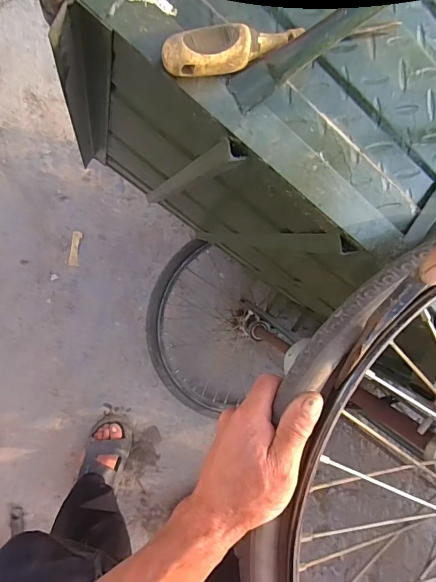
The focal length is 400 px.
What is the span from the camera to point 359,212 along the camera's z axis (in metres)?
0.39

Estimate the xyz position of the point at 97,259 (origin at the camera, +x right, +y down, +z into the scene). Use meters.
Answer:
(-0.378, -0.098, 1.263)

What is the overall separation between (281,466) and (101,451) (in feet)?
3.14

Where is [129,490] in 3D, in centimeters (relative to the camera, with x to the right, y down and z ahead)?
(-25.8, 58.0, 117.3)

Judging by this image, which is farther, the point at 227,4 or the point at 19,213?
the point at 19,213

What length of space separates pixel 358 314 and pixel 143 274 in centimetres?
101.3

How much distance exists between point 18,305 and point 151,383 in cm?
46.3

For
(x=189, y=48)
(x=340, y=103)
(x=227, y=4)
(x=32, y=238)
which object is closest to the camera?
(x=189, y=48)

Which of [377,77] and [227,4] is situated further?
[377,77]

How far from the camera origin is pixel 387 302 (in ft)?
1.01

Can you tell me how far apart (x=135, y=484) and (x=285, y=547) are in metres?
0.96

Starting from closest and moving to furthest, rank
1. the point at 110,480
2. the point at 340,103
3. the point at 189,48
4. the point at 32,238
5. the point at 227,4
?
the point at 189,48
the point at 227,4
the point at 340,103
the point at 110,480
the point at 32,238

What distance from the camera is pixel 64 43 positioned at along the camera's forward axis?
0.33 metres

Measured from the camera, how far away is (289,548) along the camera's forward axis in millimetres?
341

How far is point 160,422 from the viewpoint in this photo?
1234 millimetres

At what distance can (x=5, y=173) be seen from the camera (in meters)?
1.27

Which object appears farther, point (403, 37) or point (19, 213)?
point (19, 213)

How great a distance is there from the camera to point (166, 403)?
1240mm

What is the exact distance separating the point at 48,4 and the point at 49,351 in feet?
3.47

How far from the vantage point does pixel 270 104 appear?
0.35 m

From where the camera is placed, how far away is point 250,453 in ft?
1.02

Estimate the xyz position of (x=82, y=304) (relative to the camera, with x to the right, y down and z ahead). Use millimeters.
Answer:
(-413, 40, 1234)

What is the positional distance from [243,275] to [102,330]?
46.3 centimetres
